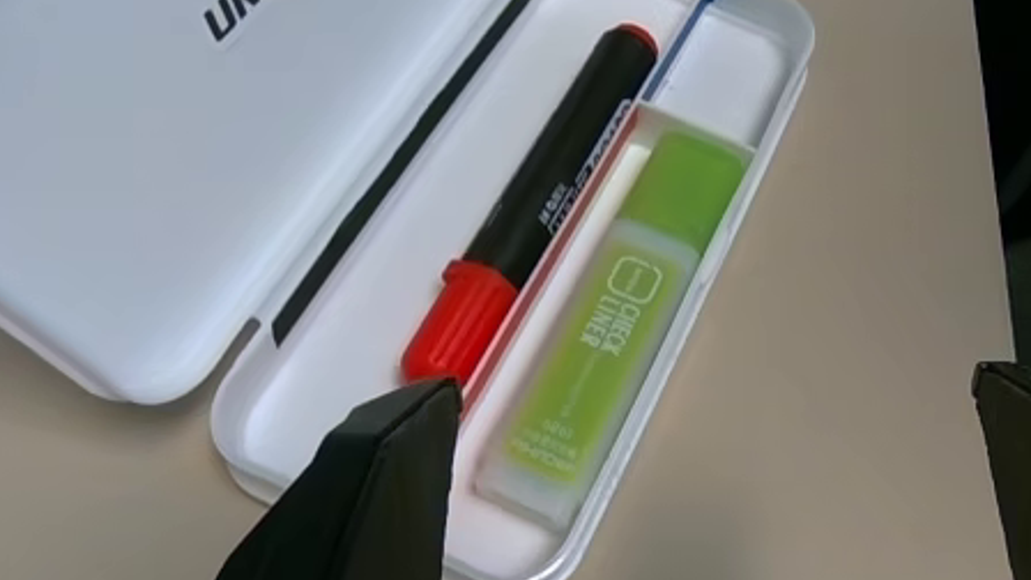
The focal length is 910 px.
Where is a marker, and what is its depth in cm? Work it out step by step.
Position in the image: (489, 275)
Endpoints: (505, 193), (560, 227)
Size in pixels = sqrt((560 - 505)^2 + (227 - 193)^2) = 65 px
Real size ≈ 1.6 cm
Distance = focal length * real size / size in pixels = 910 * 1.6 / 65 = 22.4 cm
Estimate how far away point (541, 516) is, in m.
0.205
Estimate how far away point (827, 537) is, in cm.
21.7
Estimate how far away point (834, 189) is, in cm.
27.1
